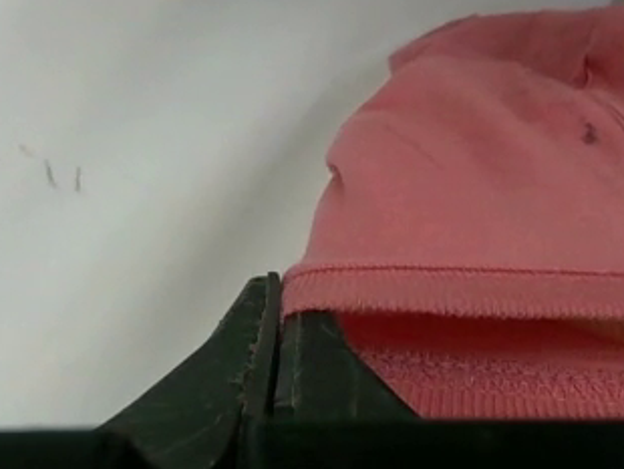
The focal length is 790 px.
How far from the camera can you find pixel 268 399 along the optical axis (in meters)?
0.091

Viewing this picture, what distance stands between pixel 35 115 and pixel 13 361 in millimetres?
141

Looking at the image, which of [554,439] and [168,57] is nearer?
[554,439]

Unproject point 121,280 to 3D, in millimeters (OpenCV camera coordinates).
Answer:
(-105, 25, 440)

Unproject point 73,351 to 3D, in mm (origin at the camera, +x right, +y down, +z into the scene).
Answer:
(-132, 64, 440)

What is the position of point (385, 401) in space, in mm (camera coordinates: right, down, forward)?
(8, 19, 89)

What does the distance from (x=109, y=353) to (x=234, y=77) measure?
0.550 ft

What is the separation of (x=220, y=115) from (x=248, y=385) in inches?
14.16

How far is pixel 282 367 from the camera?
0.101 meters

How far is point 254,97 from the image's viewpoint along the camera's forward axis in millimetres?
440

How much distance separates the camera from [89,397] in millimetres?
435

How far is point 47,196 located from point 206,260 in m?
0.102

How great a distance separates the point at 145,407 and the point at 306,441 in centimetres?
5.7

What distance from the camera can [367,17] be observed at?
0.435 m

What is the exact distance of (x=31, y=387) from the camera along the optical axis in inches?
17.36

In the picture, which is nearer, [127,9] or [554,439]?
[554,439]

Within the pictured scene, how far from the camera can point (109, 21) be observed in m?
0.459

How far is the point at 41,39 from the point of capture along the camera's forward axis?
46.5cm

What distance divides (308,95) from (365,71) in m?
0.034

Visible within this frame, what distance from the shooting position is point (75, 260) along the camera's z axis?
446mm
